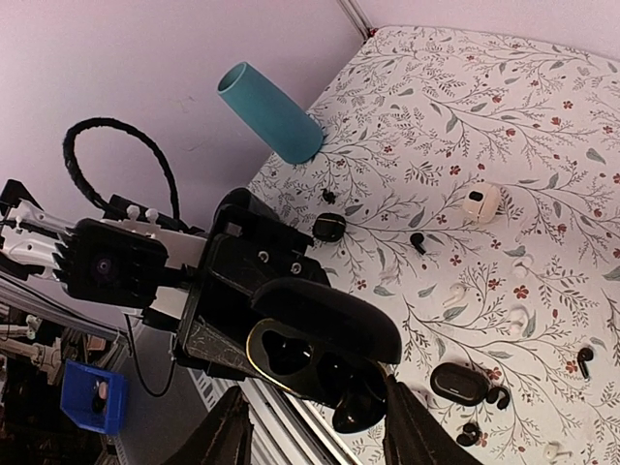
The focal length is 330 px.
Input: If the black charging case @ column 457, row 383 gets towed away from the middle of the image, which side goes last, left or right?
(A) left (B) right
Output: A
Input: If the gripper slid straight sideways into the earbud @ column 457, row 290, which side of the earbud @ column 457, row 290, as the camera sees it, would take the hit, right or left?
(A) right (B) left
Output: B
